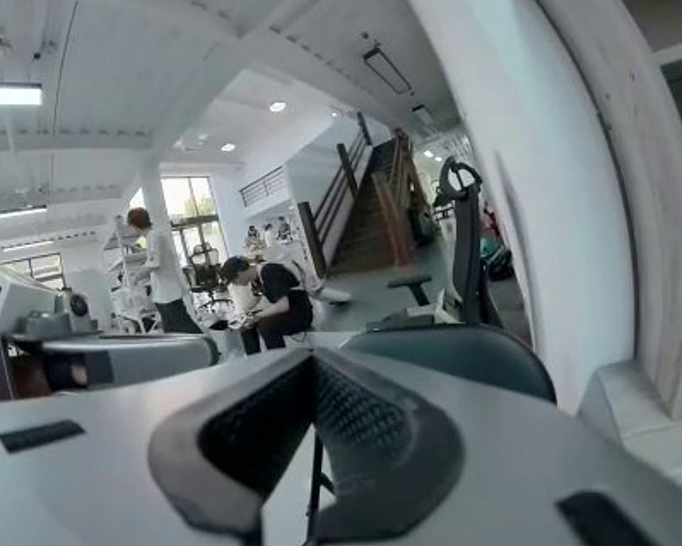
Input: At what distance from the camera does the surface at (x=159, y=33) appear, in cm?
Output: 111.9 cm.
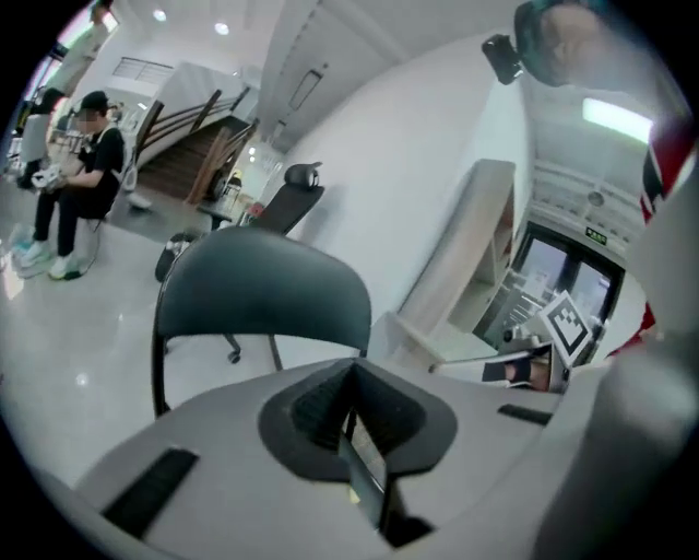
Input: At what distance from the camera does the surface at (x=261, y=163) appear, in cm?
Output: 394.3 cm.
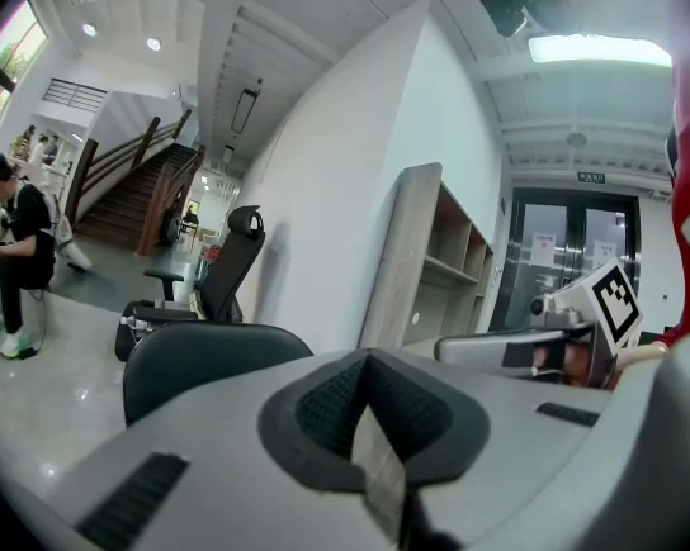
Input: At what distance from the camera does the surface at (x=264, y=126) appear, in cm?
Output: 243.8 cm.
